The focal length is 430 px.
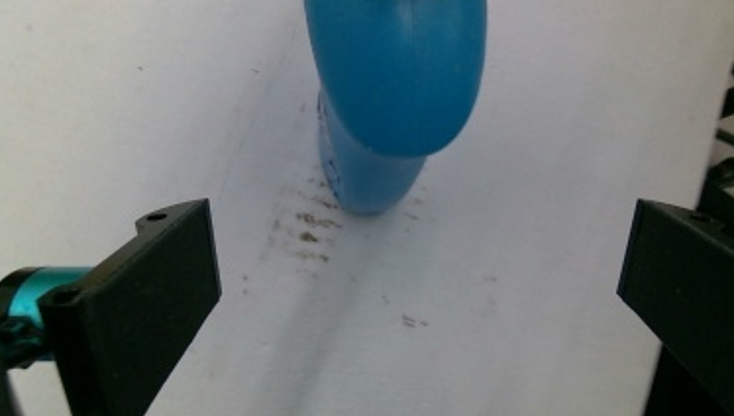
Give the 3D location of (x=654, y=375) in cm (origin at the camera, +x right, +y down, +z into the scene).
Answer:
(19.0, 11.1, 27.3)

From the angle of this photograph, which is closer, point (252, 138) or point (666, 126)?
point (252, 138)

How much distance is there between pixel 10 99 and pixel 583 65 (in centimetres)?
37.6

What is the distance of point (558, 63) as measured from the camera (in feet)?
0.97

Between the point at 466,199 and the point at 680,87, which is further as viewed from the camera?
the point at 680,87

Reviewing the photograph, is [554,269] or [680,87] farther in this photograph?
[680,87]

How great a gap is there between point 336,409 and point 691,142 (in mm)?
304

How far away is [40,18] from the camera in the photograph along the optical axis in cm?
27.5

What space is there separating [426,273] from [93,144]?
22.2 cm

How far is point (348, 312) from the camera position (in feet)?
0.86

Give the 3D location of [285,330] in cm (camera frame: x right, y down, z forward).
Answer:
(-4.9, 7.4, 25.9)

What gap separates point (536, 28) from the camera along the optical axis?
0.30 m

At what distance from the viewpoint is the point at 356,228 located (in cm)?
27.1

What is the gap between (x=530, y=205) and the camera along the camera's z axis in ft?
0.92

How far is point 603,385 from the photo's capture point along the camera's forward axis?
26.9 cm

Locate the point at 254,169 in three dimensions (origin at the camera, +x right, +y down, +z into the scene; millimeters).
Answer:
(-71, -24, 271)

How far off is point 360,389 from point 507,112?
0.20 m

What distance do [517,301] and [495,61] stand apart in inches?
6.42

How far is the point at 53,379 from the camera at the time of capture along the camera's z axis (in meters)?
0.25

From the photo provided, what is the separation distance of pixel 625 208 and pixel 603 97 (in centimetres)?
8.0

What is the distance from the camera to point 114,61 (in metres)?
0.28
